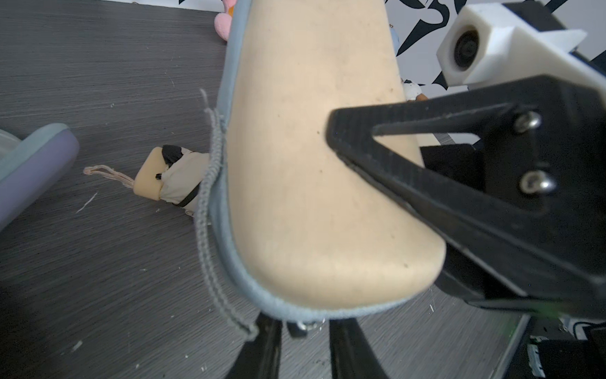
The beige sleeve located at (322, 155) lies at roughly 8 cm from the camera.
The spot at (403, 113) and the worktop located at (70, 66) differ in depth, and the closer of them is the spot at (403, 113).
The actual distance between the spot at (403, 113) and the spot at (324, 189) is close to 4 cm.
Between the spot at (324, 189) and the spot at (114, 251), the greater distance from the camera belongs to the spot at (114, 251).
